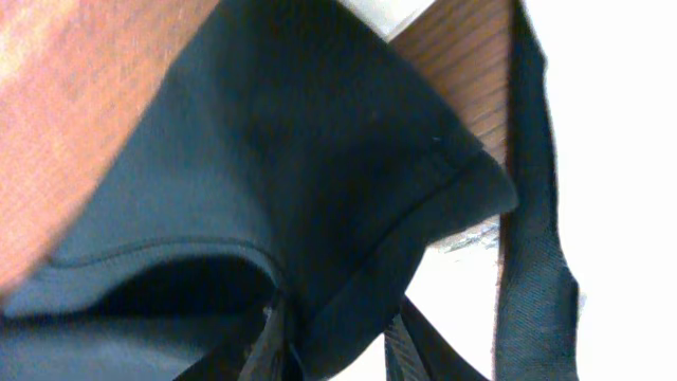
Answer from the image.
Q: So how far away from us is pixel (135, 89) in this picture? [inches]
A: 4.5
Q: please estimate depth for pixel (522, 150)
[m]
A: 0.093
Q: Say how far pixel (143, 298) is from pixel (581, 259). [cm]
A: 15.5
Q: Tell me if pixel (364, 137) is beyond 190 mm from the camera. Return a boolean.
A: false
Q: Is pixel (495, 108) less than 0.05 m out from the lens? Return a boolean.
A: false
